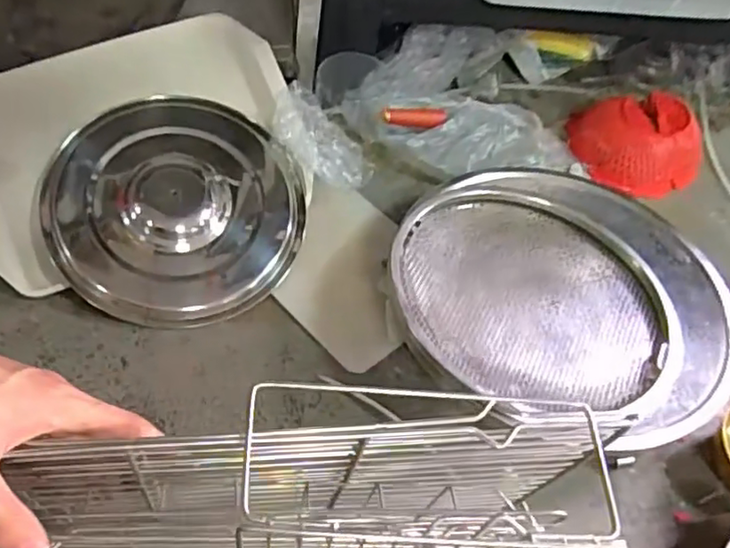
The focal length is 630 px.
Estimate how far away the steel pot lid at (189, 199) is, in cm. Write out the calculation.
Edge pixels: (39, 212), (306, 212)
True span ≈ 32.6 cm
Span in the image = 306 - 39 = 267 px
Depth = focal length · true span / span in the image = 630 · 32.6 / 267 = 76.9 cm
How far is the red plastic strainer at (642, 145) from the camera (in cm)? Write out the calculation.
Edge pixels: (567, 145), (703, 145)
True span ≈ 19.1 cm
Span in the image = 703 - 567 = 136 px
Depth = focal length · true span / span in the image = 630 · 19.1 / 136 = 88.5 cm
